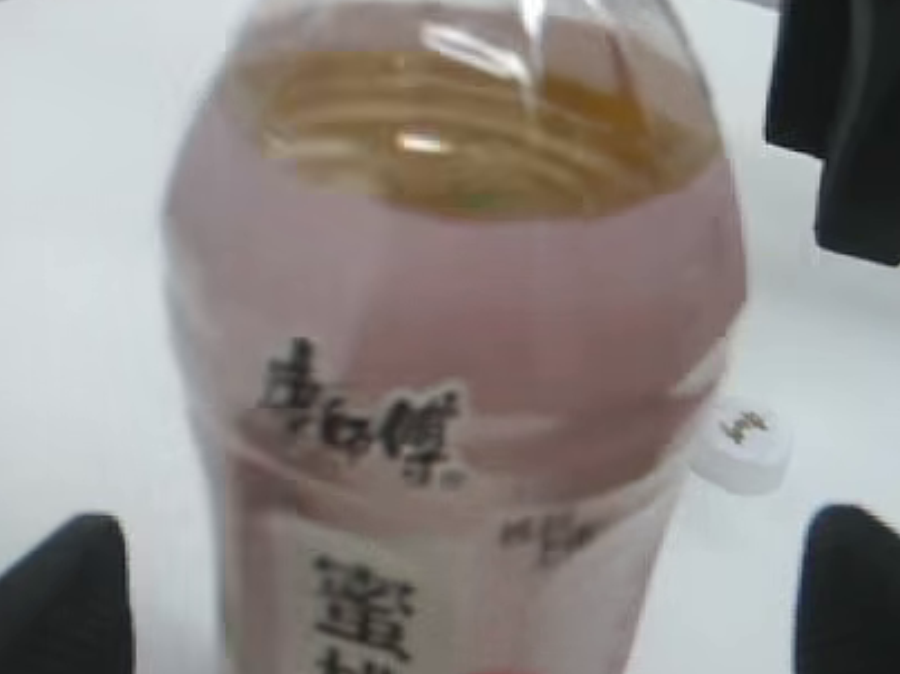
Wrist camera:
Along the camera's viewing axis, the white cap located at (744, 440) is 339 mm out.
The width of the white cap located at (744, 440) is 27 mm.
